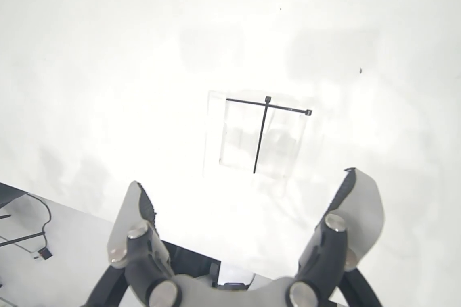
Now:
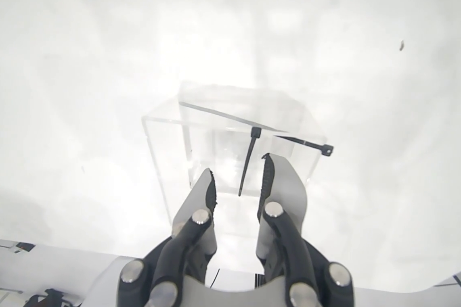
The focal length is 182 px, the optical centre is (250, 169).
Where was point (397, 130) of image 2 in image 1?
[365, 126]
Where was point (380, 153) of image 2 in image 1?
[356, 144]
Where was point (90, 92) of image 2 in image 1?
[178, 93]
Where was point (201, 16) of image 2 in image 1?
[248, 56]
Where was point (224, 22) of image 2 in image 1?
[259, 59]
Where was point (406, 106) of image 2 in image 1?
[367, 109]
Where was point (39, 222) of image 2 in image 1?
[98, 192]
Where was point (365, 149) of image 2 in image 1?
[344, 140]
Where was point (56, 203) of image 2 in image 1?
[120, 174]
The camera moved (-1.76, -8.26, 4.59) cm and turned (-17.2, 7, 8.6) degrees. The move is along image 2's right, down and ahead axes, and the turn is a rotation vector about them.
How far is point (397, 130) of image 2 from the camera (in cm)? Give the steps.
Match in image 1: (365, 126)
Lens distortion: small
With the camera's turn undone = (365, 126) rotated by (17.2, -7, -8.6) degrees = (337, 50)
Shift in y = 50 - 130 = -80 px
Pixels from centre = 50 - 169 = -119 px
Depth = (focal length * move down - pixels from centre * move ahead) / shift = (182 * (-8.26) - (-119) * 4.59) / (-80) = (-1503.32 - (-546.21)) / (-80) = -957.11 / (-80) = 12.0 cm
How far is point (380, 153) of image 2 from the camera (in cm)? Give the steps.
Match in image 1: (356, 144)
Lens distortion: small
With the camera's turn undone = (356, 144) rotated by (17.2, -7, -8.6) degrees = (328, 73)
Shift in y = 73 - 153 = -80 px
Pixels from centre = 73 - 169 = -96 px
Depth = (focal length * move down - pixels from centre * move ahead) / shift = (182 * (-8.26) - (-96) * 4.59) / (-80) = (-1503.32 - (-440.64)) / (-80) = -1062.68 / (-80) = 13.3 cm
